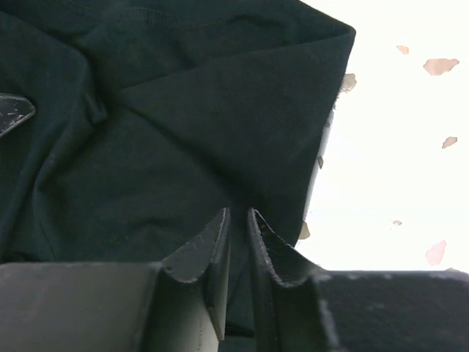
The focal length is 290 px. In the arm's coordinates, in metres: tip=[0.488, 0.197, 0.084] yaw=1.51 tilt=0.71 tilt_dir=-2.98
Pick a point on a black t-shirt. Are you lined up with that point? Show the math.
Black t-shirt: pixel (183, 124)
Going straight down, the gripper lands at: (255, 189)
Offset right in the picture ≈ -0.052 m
Offset up in the picture ≈ 0.047 m
Picture right, in the arm's axes = (cos(yaw), sin(yaw)) = (cos(1.51), sin(1.51)) = (0.061, 0.998)
Picture up, in the arm's axes = (-sin(yaw), cos(yaw)) = (-0.998, 0.061)
Move = offset right × picture right + offset up × picture up = -0.052 × (0.061, 0.998) + 0.047 × (-0.998, 0.061) = (-0.050, -0.049) m
New position = tip + move = (0.488, 0.197) + (-0.050, -0.049) = (0.438, 0.148) m
Length of the move = √((-0.050)² + (-0.049)²) = 0.070 m
Lined up (within 0.02 m)? 0.070 ≥ 0.02, so no
